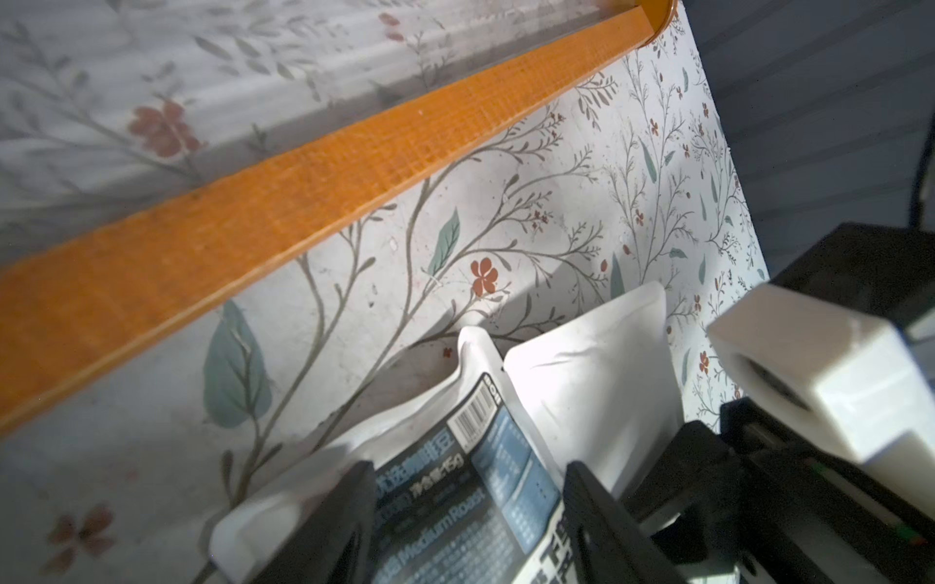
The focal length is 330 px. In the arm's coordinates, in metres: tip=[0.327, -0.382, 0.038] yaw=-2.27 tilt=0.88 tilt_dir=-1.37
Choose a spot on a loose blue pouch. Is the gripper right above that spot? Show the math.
Loose blue pouch: at (456, 510)
Going straight down, the gripper lands at: (437, 463)
Offset right in the image ~ 0.006 m
Offset up in the image ~ -0.015 m
Image right, in the arm's axes = (cos(yaw), sin(yaw)) = (cos(-2.27), sin(-2.27)) = (-0.644, -0.765)
Image up, in the arm's axes = (-sin(yaw), cos(yaw)) = (0.765, -0.644)
Move = offset right * image right + offset up * image up = 0.006 * (-0.644, -0.765) + (-0.015) * (0.765, -0.644) = (-0.015, 0.005) m
Goal = tip + move = (0.327, -0.382) + (-0.015, 0.005) = (0.312, -0.377) m
Distance to move = sqrt((-0.015)**2 + 0.005**2) = 0.016 m
Lined up (within 0.02 m)? 0.016 < 0.02, so yes
